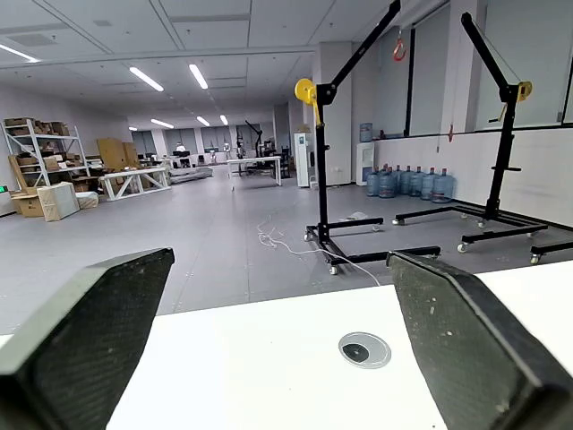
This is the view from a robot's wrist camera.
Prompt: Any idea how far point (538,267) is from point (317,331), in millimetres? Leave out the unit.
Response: 421

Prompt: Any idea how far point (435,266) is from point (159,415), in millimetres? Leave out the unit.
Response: 300

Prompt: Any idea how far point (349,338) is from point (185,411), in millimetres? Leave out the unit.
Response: 198

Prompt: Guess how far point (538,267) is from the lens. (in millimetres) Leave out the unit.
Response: 472

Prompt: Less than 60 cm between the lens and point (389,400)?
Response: yep

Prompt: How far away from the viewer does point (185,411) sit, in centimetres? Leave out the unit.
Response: 26.5

